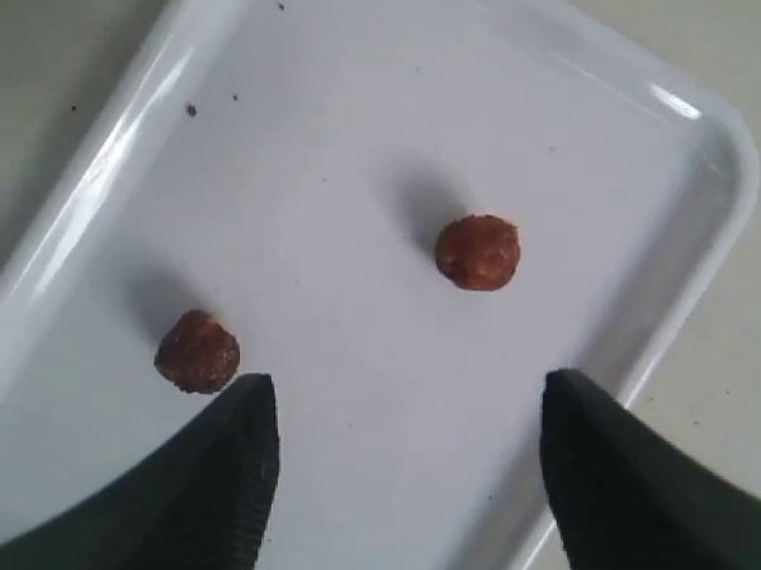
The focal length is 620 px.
Wrist camera up/down from the gripper's centerline toward the white tray at x=412, y=96:
Up.
end effector approach offset of the white tray at x=412, y=96:
12 cm.
